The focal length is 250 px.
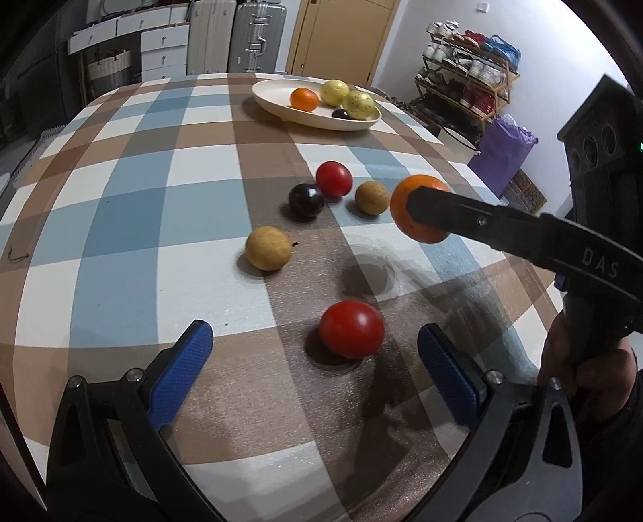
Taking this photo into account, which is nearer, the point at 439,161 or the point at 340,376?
the point at 340,376

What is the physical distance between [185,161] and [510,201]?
1584mm

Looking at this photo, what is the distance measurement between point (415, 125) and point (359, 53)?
88.27 inches

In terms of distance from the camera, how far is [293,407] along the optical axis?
0.341 ft

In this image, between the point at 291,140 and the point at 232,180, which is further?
the point at 291,140

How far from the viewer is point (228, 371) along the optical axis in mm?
108

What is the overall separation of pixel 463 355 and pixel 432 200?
7.5cm

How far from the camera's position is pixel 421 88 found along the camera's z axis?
149.1 centimetres

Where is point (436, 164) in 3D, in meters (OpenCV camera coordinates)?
(0.181, -0.131, 0.322)

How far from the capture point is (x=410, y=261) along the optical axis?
7.18 inches

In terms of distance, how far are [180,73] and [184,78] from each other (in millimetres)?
1352

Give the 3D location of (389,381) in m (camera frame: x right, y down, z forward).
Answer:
(0.042, 0.073, 0.122)

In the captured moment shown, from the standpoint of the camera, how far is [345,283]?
157 mm

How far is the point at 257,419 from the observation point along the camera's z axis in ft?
0.316

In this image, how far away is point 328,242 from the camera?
17.5cm

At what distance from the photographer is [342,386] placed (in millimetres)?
116

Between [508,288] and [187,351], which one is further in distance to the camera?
[508,288]

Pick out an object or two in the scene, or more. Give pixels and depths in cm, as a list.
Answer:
- red tomato [351, 329]: 10.9 cm
- yellow-tan fruit [269, 247]: 13.3 cm
